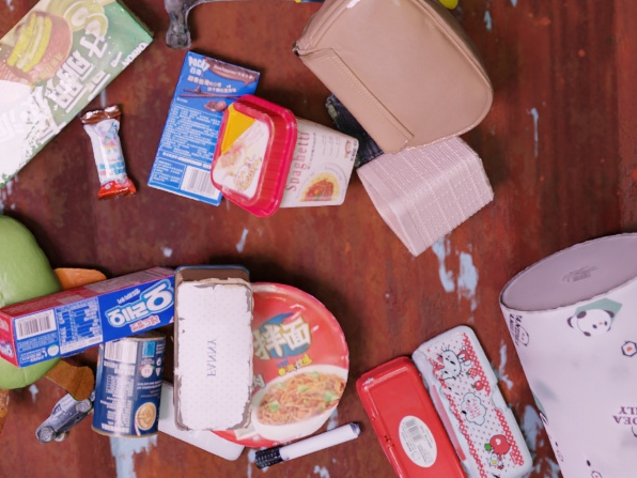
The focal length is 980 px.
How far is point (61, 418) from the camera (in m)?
1.113
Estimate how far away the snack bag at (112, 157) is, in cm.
109.5
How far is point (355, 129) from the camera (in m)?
1.081
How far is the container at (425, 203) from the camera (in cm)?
107.2
